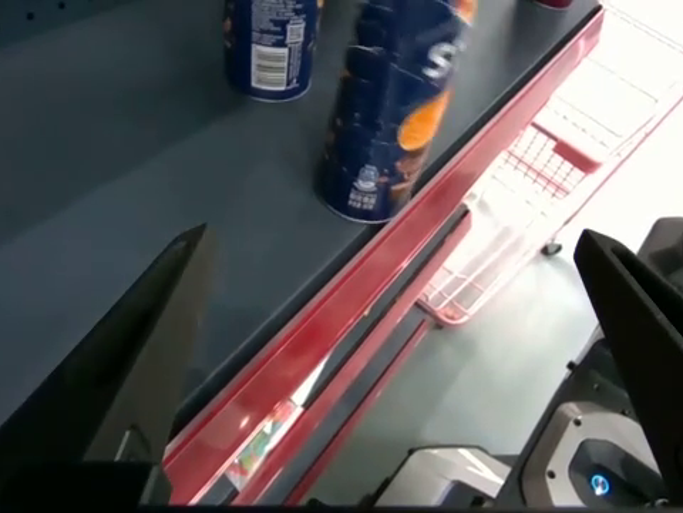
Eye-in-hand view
Query: Which is closer to the camera if you compare the spot at (491, 339) and the pink cart near (549, 185)?
Result: the pink cart near (549, 185)
Query: Which is closer to the camera if you compare the spot at (414, 238) and the spot at (30, 322)?
Result: the spot at (30, 322)
Query: Which is closer to the camera if you compare the spot at (463, 281) and the spot at (138, 416)?
Result: the spot at (138, 416)
Query: Which is closer to the camera if you compare the spot at (429, 166) and the spot at (491, 418)?
Result: the spot at (429, 166)
Query: Please compute the straight-line distance between the spot at (429, 166) and the pink cart near (549, 185). Report lengths in inches.
Result: 22.0 in
Query: For the log: distance between the spot at (491, 339) and the spot at (491, 418), in inches?
Result: 9.4 in
